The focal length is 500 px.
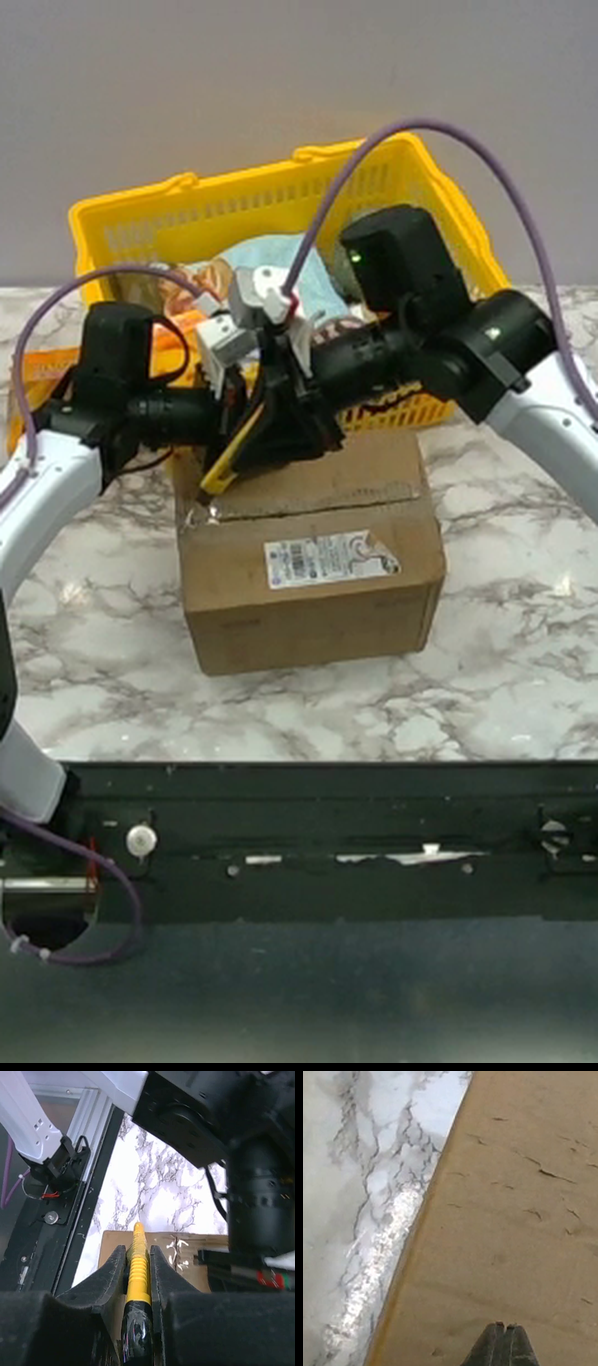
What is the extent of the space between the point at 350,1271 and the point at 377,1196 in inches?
2.37

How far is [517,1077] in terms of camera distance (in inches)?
7.85

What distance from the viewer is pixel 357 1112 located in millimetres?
400

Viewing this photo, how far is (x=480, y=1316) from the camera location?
0.511ft

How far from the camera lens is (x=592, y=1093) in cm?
20.6

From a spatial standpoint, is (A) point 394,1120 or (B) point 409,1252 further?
(A) point 394,1120

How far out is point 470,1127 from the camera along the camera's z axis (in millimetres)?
185

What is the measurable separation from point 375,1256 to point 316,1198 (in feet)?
0.188

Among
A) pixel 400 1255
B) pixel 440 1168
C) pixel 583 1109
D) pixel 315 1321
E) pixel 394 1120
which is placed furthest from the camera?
pixel 394 1120

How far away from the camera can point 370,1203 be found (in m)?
0.371

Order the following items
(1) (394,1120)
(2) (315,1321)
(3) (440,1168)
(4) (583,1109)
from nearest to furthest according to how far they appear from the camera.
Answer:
(3) (440,1168) → (4) (583,1109) → (2) (315,1321) → (1) (394,1120)

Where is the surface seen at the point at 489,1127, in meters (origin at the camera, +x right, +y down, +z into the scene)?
(0.015, -0.033, 0.187)

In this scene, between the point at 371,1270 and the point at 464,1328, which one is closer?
the point at 464,1328

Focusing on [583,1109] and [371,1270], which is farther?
[371,1270]

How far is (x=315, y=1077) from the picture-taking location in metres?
0.404

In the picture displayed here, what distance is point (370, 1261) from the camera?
1.158 ft

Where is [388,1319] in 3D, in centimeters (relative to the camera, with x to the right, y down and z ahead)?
(-1.8, 3.1, 15.1)

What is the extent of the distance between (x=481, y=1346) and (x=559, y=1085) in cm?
12.4

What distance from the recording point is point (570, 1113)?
0.199 meters

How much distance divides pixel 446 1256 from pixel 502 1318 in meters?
0.027

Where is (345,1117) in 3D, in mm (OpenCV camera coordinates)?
(-76, -74, 396)

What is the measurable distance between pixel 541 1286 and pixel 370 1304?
0.197m

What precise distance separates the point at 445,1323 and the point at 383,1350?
2.0cm
